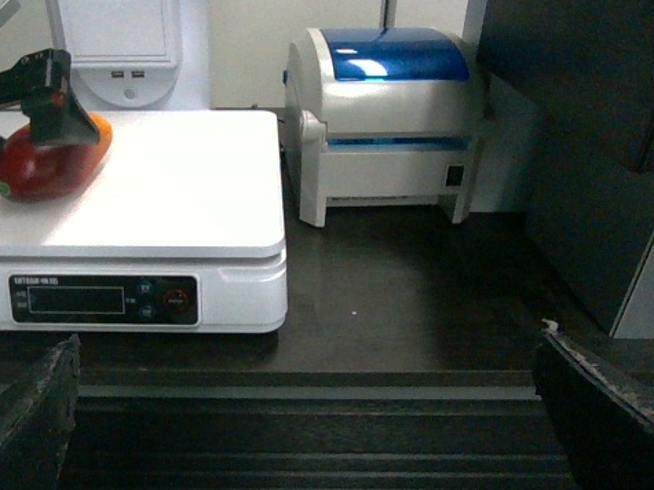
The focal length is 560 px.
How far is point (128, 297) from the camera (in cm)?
38.1
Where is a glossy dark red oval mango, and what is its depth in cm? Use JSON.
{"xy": [28, 174], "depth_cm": 38.8}
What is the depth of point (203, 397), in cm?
40.0
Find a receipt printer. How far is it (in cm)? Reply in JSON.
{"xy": [383, 102], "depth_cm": 50.1}
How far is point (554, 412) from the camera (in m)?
0.09
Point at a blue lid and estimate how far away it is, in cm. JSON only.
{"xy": [428, 54], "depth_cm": 50.9}
